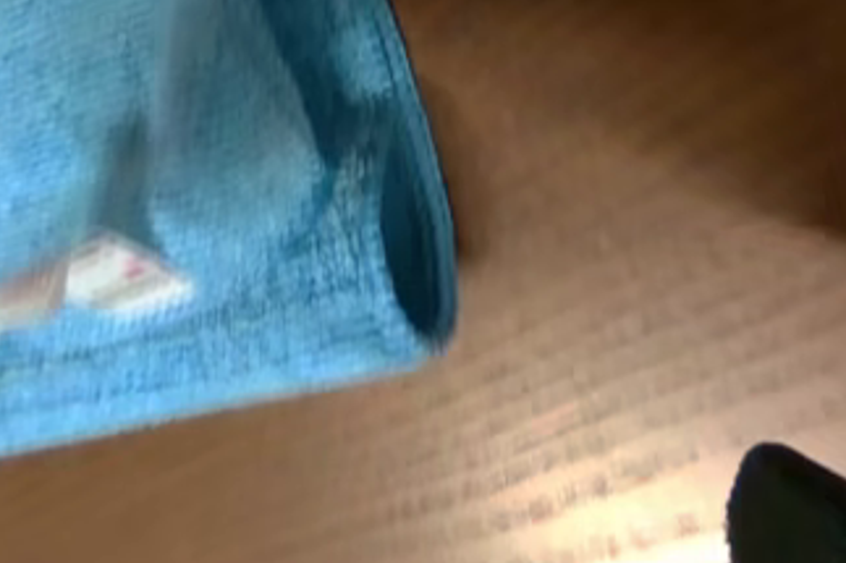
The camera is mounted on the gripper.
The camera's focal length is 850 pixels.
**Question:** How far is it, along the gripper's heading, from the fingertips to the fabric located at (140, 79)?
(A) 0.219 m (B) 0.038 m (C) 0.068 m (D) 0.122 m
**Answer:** (C) 0.068 m

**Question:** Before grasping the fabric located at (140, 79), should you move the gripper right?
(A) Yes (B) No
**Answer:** (B) No

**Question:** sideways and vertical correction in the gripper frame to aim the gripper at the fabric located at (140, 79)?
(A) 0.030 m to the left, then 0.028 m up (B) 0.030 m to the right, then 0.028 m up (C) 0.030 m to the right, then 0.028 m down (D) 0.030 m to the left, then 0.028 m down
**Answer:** (A) 0.030 m to the left, then 0.028 m up

